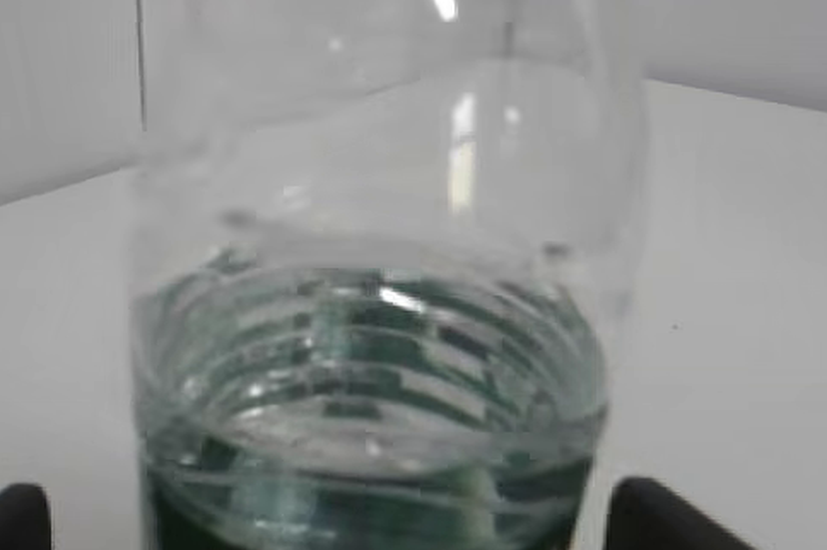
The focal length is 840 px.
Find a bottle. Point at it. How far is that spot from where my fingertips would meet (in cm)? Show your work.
Where the fingertips would meet: pixel (330, 543), depth: about 12.0 cm
Bottle: pixel (388, 193), depth: about 42.3 cm
Forward = object depth - fingertip depth = 42.3 - 12.0 = 30.3 cm
Right of the fingertips: about 3.6 cm
Down from the fingertips: about -8.6 cm
Straight-line distance = sqrt(forward^2 + right^2 + down^2) = sqrt(30.3^2 + 3.6^2 + (-8.6)^2) = 31.7 cm
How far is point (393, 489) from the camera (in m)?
0.085
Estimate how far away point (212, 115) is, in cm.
47.1
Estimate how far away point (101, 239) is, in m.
0.348
